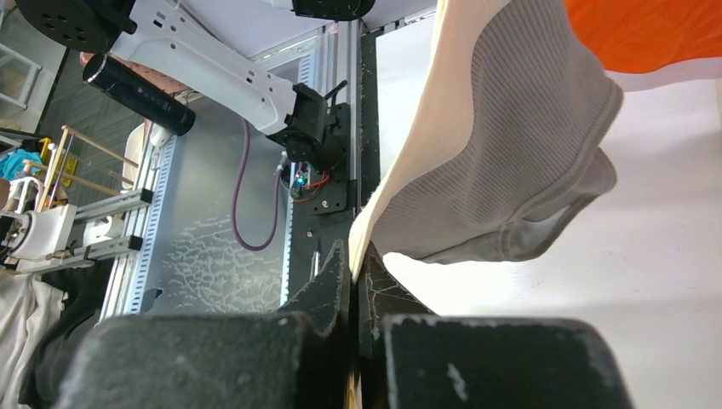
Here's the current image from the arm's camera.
Which is nearest the camera out of the surface at (430, 295) and the surface at (363, 95)?
Answer:
surface at (430, 295)
Which is nearest the camera out of the surface at (352, 107) and the surface at (485, 282)?
Answer:
surface at (485, 282)
Which is nearest the camera out of the surface at (65, 348) and the surface at (332, 160)?
Answer:
surface at (332, 160)
How much distance lies between the surface at (363, 95) and the surface at (401, 46), point to point? (in inches)
Answer:
4.2
depth from camera for the surface at (401, 46)
(in inches)
Answer:
25.0
